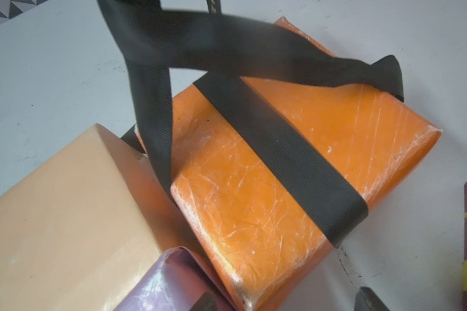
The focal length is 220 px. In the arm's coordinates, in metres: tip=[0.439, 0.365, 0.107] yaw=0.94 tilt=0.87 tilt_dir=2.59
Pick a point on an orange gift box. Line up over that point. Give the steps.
Orange gift box: at (263, 243)
Where the gripper would land: (268, 297)
Gap right in the image ≈ -0.002 m
Gap up in the image ≈ 0.023 m
Image right, in the arm's axes = (cos(yaw), sin(yaw)) = (cos(0.94), sin(0.94)) = (0.590, 0.808)
Image up, in the arm's axes = (-sin(yaw), cos(yaw)) = (-0.808, 0.590)
Move = gap right × image right + gap up × image up = -0.002 × (0.590, 0.808) + 0.023 × (-0.808, 0.590) = (-0.020, 0.012) m
New position = tip + move = (0.439, 0.365) + (-0.020, 0.012) = (0.419, 0.377) m
Length of the move = √((-0.020)² + 0.012²) = 0.023 m
Lined up before the move (within 0.02 m)? 0.023 ≥ 0.02, so no
